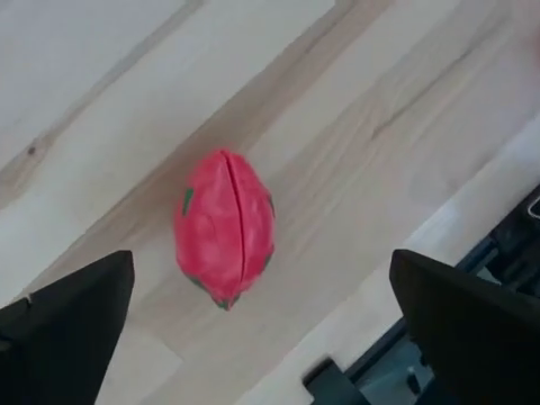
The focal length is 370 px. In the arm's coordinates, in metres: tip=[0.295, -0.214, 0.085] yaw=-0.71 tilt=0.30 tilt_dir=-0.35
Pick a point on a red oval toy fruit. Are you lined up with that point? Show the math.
Red oval toy fruit: pixel (225, 209)
Going straight down, the gripper lands at: (228, 228)
Error right in the picture ~ -0.001 m
Error up in the picture ~ 0.007 m
Picture right, in the arm's axes = (cos(yaw), sin(yaw)) = (cos(-0.71), sin(-0.71)) = (0.758, -0.652)
Picture up, in the arm's axes = (-sin(yaw), cos(yaw)) = (0.652, 0.758)
Move = error right * picture right + error up * picture up = -0.001 * (0.758, -0.652) + 0.007 * (0.652, 0.758) = (0.004, 0.006) m
Target = tip + move = (0.295, -0.214) + (0.004, 0.006) = (0.299, -0.208) m
Distance to move = sqrt(0.004**2 + 0.006**2) = 0.007 m
Lined up (within 0.02 m)? 0.007 < 0.02, so yes
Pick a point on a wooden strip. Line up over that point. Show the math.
Wooden strip: pixel (168, 95)
Going straight down, the gripper lands at: (228, 228)
Error right in the picture ~ -0.017 m
Error up in the picture ~ 0.055 m
Picture right, in the arm's axes = (cos(yaw), sin(yaw)) = (cos(-0.71), sin(-0.71)) = (0.758, -0.652)
Picture up, in the arm's axes = (-sin(yaw), cos(yaw)) = (0.652, 0.758)
Move = error right * picture right + error up * picture up = -0.017 * (0.758, -0.652) + 0.055 * (0.652, 0.758) = (0.023, 0.053) m
Target = tip + move = (0.295, -0.214) + (0.023, 0.053) = (0.318, -0.161) m
Distance to move = sqrt(0.023**2 + 0.053**2) = 0.058 m
Lined up before moving (within 0.02 m)? 0.058 >= 0.02, so no
